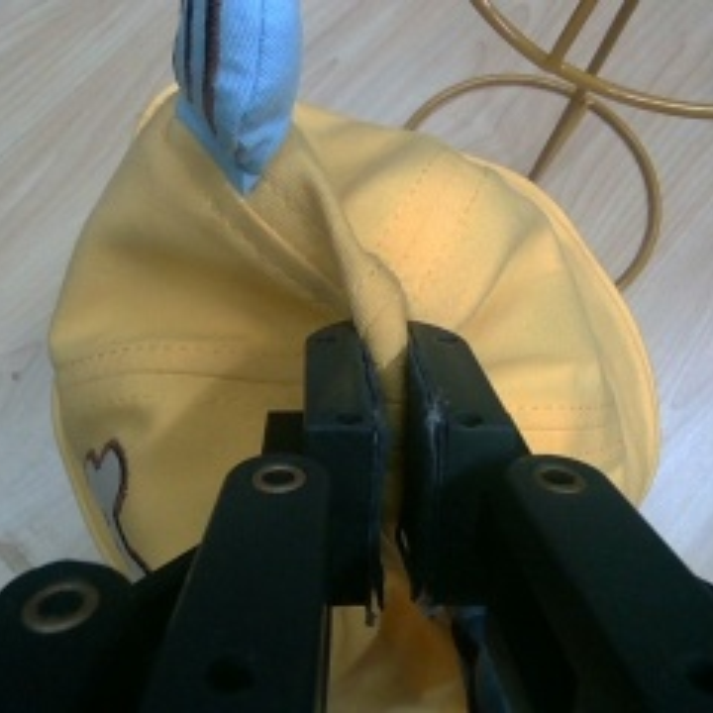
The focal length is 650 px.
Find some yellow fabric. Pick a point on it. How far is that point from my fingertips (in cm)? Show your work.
Where the fingertips would meet: at (375, 399), depth ≈ 11.4 cm
Yellow fabric: at (384, 233), depth ≈ 13.7 cm
Ahead = object depth − fingertip depth = 13.7 − 11.4 = 2.3 cm
Right of the fingertips ≈ 0.4 cm
Down from the fingertips ≈ -3.4 cm
Straight-line distance = √(ahead² + right² + down²) = √(2.3² + 0.4² + (-3.4)²) = 4.1 cm
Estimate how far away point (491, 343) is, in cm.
13.2
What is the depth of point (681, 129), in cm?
39.7
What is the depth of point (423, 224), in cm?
14.1
